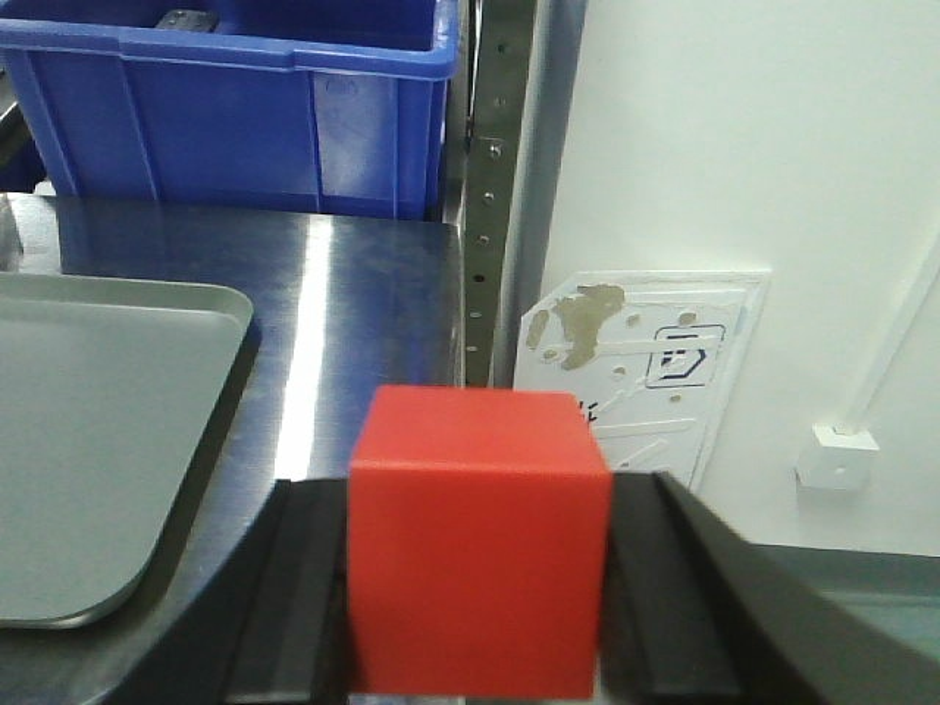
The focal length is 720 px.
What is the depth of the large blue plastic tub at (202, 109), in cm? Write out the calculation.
Physical size ≈ 31.3 cm
Edge pixels: (22, 109), (442, 109)
Size in pixels = 442 − 22 = 420 px
Distance from the camera = focal length × physical size ÷ size in pixels = 720 × 31.3 ÷ 420 = 53.7 cm
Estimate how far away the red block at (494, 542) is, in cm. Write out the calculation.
Physical size ≈ 3.2 cm
Edge pixels: (348, 538), (603, 546)
Size in pixels = √((603 − 348)² + (546 − 538)²) = 255 px
Distance from the camera = focal length × physical size ÷ size in pixels = 720 × 3.2 ÷ 255 = 9.0 cm
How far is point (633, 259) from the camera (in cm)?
86.5
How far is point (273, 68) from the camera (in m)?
0.504
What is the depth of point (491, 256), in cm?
78.4
